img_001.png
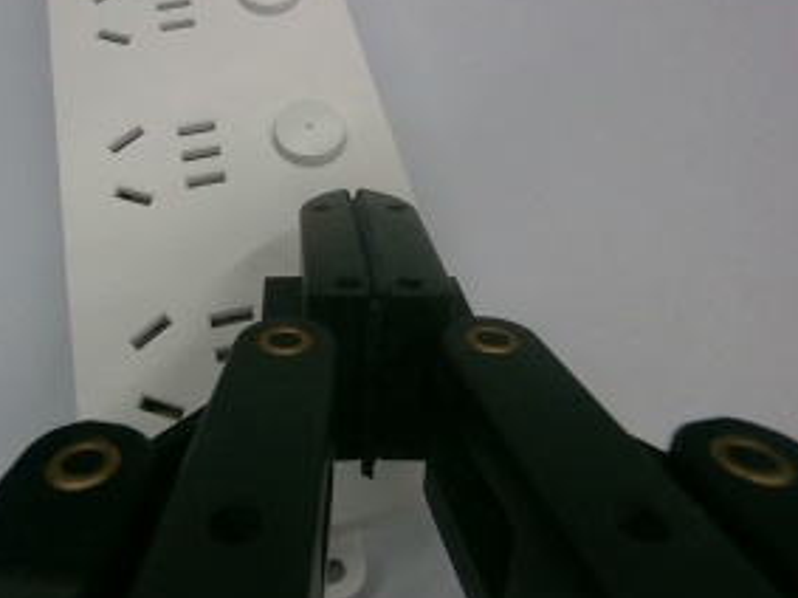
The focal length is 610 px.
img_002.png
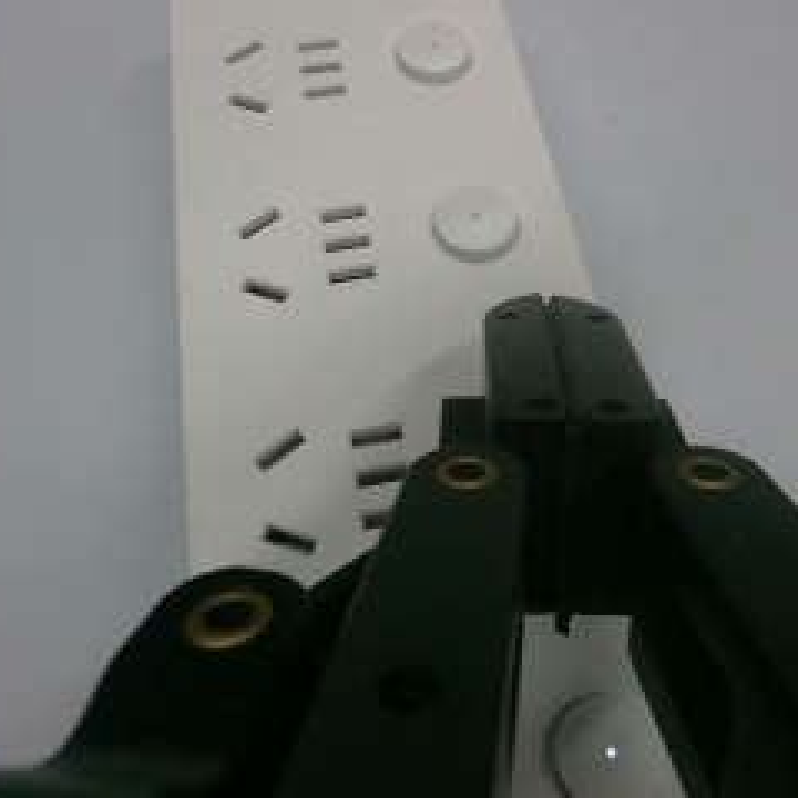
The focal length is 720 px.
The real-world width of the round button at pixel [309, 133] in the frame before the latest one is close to 1.5 centimeters.
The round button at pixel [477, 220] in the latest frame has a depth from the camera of 12.3 centimeters.
